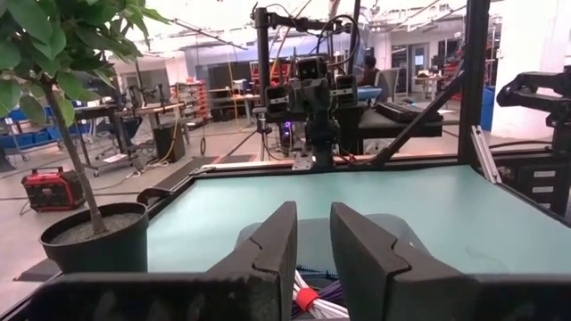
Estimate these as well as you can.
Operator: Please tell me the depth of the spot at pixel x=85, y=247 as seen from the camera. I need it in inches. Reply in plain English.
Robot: Looking through the camera, the spot at pixel x=85, y=247 is about 13.7 in away.
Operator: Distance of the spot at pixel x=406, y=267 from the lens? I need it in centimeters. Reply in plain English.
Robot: Looking through the camera, the spot at pixel x=406, y=267 is about 6.0 cm away.
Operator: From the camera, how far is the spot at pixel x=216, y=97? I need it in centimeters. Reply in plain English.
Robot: Seen from the camera, the spot at pixel x=216, y=97 lies at a depth of 490.5 cm.
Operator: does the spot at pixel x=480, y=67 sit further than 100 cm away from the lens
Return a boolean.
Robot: False
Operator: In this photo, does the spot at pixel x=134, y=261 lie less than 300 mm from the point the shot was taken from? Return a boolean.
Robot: False
